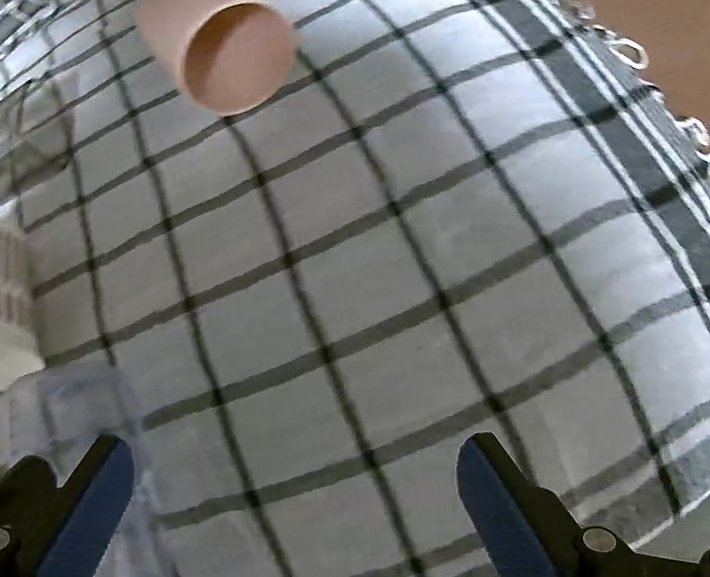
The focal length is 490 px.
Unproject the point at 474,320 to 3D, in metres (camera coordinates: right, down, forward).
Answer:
(0.055, 0.014, 0.220)

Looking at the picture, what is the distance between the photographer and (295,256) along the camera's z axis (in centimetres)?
24.6

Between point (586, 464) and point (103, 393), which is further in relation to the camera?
point (103, 393)

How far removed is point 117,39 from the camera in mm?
338

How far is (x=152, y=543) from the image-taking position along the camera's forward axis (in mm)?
211

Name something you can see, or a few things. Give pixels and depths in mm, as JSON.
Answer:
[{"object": "cup", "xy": [66, 408], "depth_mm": 233}]

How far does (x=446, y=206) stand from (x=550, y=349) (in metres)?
0.086

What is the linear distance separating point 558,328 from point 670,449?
8.2cm

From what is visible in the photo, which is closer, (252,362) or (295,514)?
(295,514)

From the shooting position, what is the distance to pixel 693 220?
211 mm

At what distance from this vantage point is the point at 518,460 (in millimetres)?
197

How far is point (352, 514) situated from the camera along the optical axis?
0.663 feet

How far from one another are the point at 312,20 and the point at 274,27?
5.4cm

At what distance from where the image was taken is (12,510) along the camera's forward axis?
10.4cm

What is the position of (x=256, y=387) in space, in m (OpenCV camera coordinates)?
(-0.047, 0.048, 0.228)

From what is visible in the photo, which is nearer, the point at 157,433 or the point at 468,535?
the point at 468,535

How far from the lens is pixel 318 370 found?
22.6 cm

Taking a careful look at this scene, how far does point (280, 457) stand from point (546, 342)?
5.26 inches
